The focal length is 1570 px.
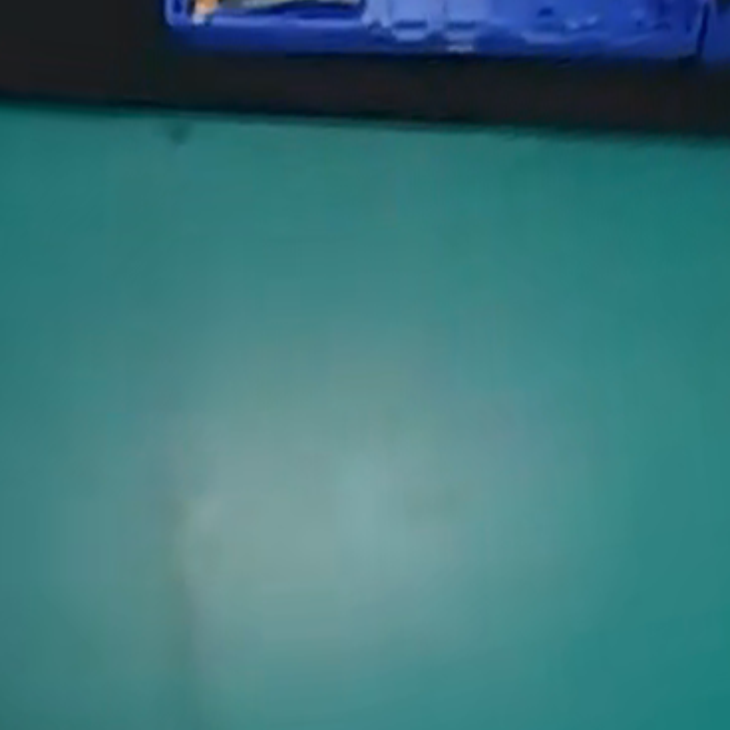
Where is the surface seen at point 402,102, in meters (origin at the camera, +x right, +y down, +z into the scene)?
(0.012, -0.081, 0.495)

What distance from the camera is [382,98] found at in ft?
1.617

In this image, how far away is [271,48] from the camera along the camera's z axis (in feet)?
1.631

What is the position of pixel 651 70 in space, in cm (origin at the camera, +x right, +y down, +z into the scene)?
(9.0, -9.2, 49.2)

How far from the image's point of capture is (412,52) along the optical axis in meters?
0.489

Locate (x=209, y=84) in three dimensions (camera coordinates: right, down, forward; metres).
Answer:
(-0.047, -0.085, 0.488)

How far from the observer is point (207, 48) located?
502 mm

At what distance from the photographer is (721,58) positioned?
49.4cm

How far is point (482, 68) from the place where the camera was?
490mm

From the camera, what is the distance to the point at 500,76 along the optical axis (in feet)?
1.615

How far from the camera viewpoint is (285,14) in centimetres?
50.2

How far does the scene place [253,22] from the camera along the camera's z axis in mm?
499
